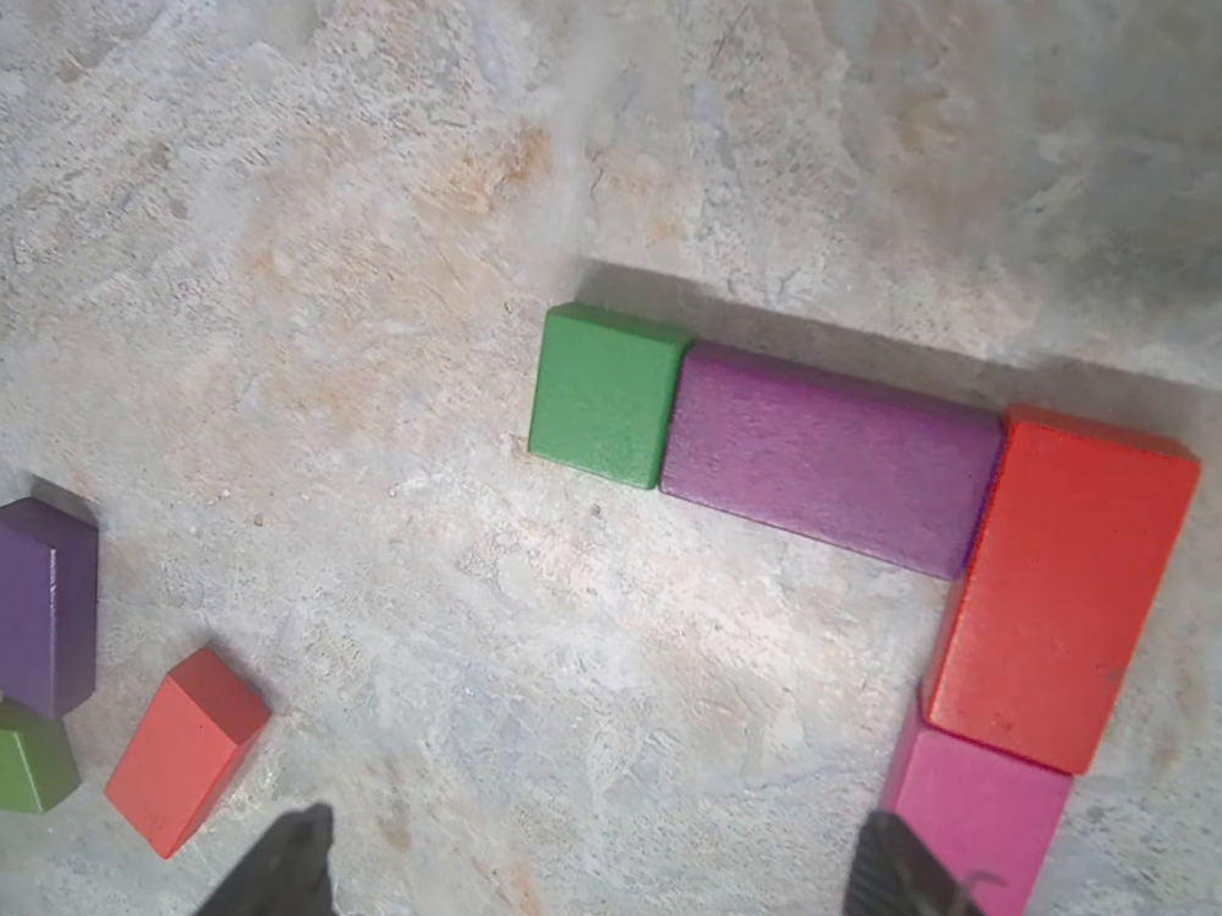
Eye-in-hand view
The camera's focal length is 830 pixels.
How wide is the placed green square at pixel [608, 391] where the fingers would close on it, in centimetres? Number only.
Answer:
3.1
What is the maximum extent of the placed red rectangle at pixel [1062, 587], in centimetres? Number only.
Answer:
6.2
How far away from the viewer does the placed purple rectangle at pixel [829, 458] sit, in centimetres? Number only.
Answer:
16.2
